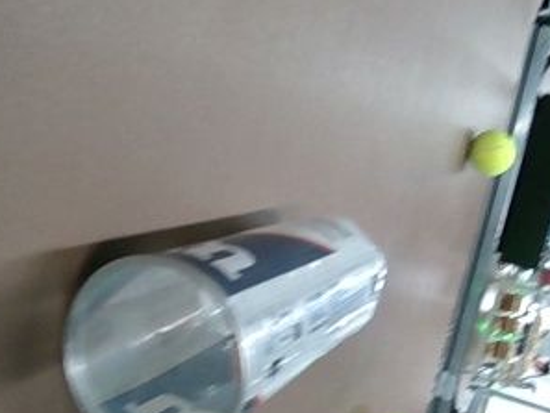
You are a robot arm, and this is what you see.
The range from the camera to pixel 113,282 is 27 centimetres.
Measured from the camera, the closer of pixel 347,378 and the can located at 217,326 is the can located at 217,326.
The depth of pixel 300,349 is 30 centimetres.
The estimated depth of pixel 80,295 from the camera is 27 centimetres.
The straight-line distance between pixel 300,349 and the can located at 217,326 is 6 centimetres.
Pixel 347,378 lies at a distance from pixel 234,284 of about 48 centimetres.
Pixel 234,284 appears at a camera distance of 27 centimetres.
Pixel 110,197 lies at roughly 28 centimetres from the camera.
